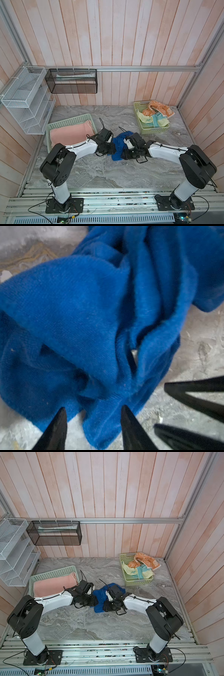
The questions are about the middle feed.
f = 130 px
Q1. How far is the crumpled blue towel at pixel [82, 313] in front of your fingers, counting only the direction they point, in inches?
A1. 0.6 in

